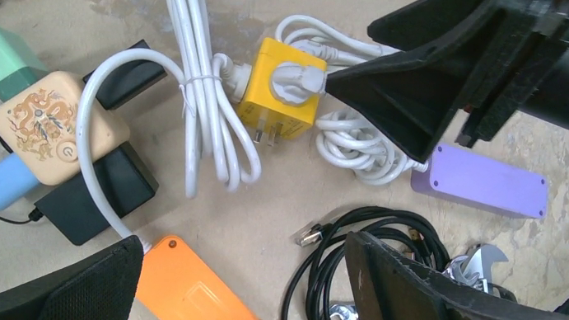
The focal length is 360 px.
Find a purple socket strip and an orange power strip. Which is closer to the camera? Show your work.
Purple socket strip: at (469, 180), depth ~ 36.5 cm
Orange power strip: at (184, 292), depth ~ 25.9 cm
Compare the depths: 25.9 < 36.5
Answer: orange power strip
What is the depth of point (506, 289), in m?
0.364
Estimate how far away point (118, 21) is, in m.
0.310
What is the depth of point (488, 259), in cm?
38.0
